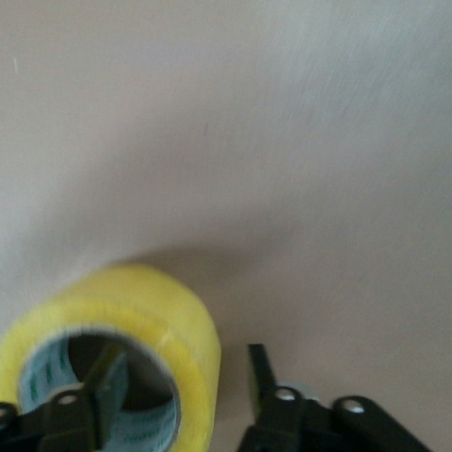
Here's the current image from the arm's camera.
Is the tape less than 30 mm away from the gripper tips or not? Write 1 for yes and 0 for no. 0
